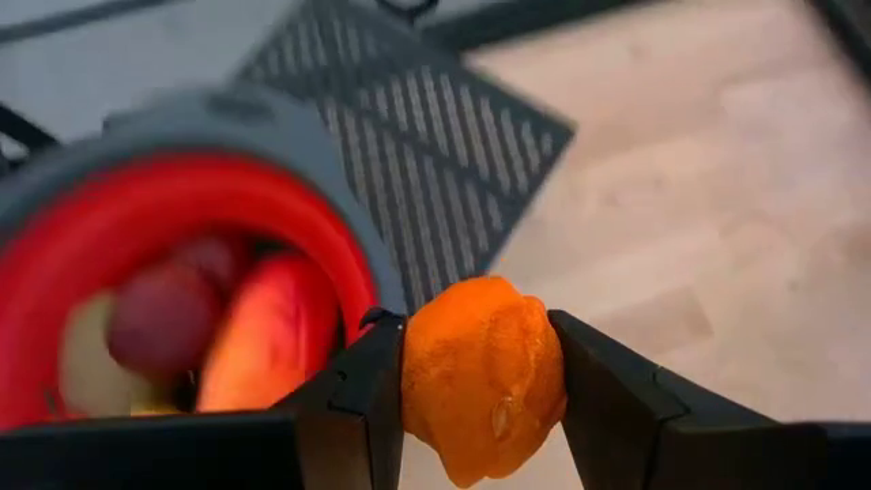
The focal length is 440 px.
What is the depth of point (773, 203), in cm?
43.9
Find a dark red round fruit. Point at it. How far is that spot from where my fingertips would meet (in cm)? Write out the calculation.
Where the fingertips would meet: at (479, 326), depth ≈ 11.0 cm
Dark red round fruit: at (165, 320), depth ≈ 18.3 cm
Ahead = object depth − fingertip depth = 18.3 − 11.0 = 7.3 cm
Right of the fingertips ≈ -12.4 cm
Down from the fingertips ≈ 1.1 cm
Distance = √(ahead² + right² + down²) = √(7.3² + (-12.4)² + 1.1²) = 14.4 cm
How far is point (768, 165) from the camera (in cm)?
45.0
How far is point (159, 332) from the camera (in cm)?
18.1
